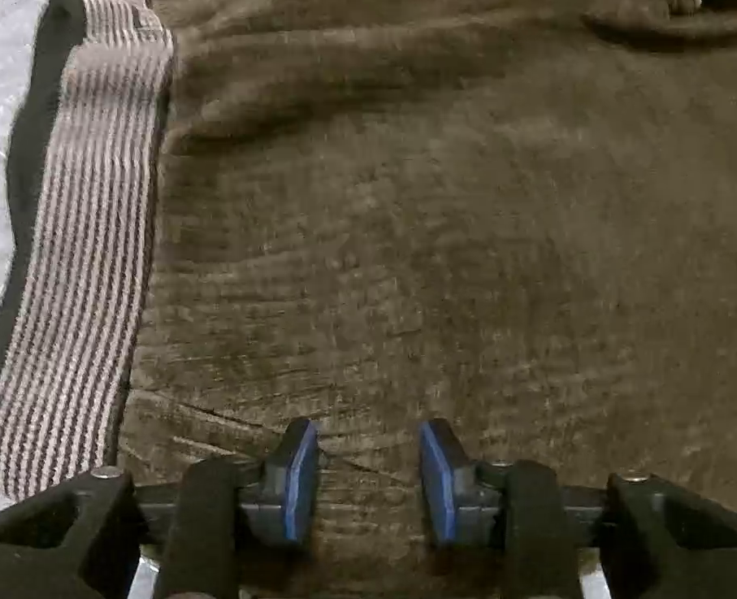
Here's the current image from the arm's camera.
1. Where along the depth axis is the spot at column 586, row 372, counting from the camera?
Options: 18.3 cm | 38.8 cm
18.3 cm
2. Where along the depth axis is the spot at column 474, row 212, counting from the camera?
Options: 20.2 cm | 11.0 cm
20.2 cm
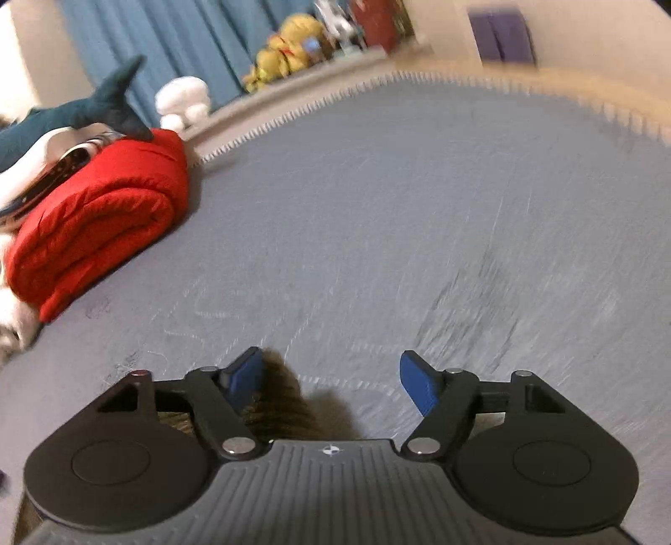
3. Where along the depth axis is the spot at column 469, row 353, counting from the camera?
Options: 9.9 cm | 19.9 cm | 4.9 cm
19.9 cm
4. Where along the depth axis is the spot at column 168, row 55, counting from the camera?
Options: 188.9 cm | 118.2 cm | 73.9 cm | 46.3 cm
118.2 cm
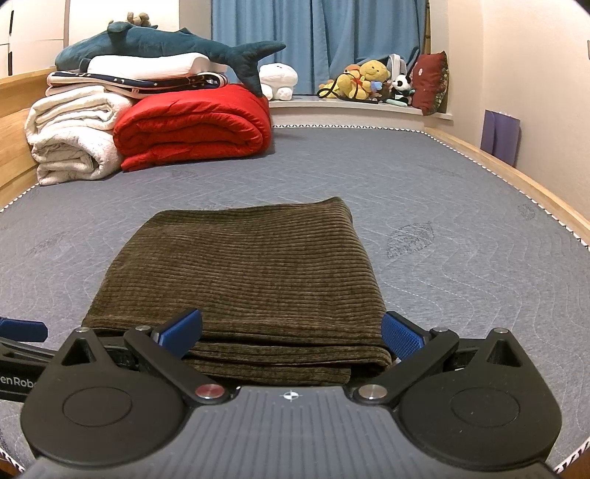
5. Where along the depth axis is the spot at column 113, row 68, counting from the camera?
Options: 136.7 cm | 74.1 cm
74.1 cm
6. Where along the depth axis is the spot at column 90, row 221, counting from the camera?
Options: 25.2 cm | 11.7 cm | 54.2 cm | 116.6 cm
54.2 cm
